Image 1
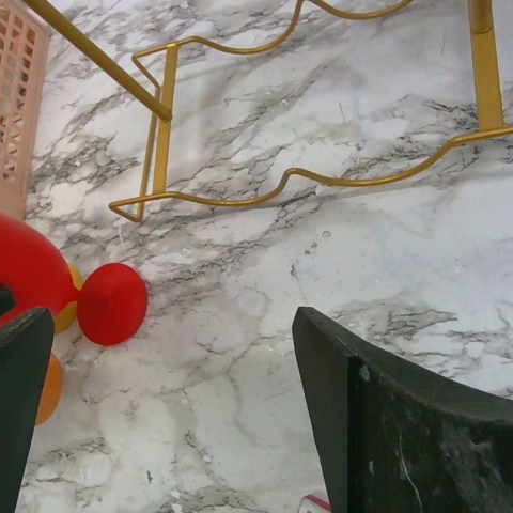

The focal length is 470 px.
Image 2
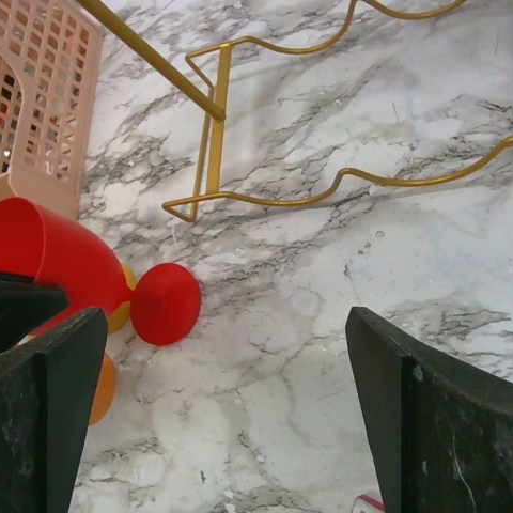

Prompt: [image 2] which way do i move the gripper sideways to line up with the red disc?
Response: Left

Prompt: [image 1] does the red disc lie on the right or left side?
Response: Left

